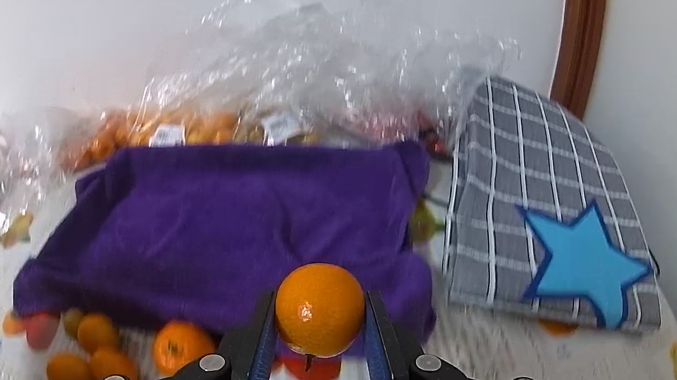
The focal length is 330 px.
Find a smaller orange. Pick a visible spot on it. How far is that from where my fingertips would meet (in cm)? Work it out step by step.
Where the fingertips would meet: at (322, 307), depth ≈ 12.9 cm
Smaller orange: at (320, 310), depth ≈ 10.2 cm
Ahead = object depth - fingertip depth = 10.2 - 12.9 = -2.7 cm
Right of the fingertips ≈ -0.1 cm
Down from the fingertips ≈ -0.7 cm
Straight-line distance = √(ahead² + right² + down²) = √((-2.7)² + (-0.1)² + (-0.7)²) = 2.8 cm
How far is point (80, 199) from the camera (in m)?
0.290
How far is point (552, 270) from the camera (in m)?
0.224
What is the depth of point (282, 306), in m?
0.106
